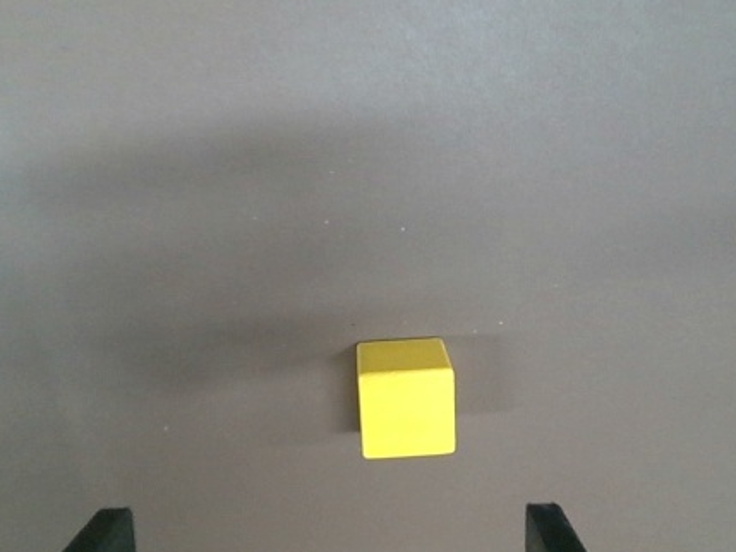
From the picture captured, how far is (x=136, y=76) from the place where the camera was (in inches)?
13.79

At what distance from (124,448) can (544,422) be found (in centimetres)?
25.8

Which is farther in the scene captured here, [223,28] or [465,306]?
[465,306]

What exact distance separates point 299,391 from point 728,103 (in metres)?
0.293

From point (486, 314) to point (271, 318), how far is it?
4.92 inches

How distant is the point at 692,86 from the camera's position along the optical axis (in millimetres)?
358

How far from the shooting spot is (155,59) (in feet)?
1.143

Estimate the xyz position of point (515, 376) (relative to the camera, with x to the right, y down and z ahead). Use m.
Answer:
(0.089, 0.061, 0.399)

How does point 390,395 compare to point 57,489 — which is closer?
point 390,395

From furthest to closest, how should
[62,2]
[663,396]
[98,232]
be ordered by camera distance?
[663,396]
[98,232]
[62,2]

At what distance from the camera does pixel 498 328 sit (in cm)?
39.1

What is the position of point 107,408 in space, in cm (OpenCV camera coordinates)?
(-15.6, 8.0, 39.8)

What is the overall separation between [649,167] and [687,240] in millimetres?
50

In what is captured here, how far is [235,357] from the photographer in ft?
1.287

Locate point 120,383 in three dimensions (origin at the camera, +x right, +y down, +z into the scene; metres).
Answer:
(-0.147, 0.064, 0.395)

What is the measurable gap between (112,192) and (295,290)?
0.375ft

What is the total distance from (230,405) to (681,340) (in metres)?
0.274

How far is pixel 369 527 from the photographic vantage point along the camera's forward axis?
42.3 centimetres

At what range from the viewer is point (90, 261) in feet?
1.232

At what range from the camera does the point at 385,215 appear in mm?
373

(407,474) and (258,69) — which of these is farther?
(407,474)

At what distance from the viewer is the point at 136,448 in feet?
1.330

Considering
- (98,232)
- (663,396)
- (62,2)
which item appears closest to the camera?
(62,2)
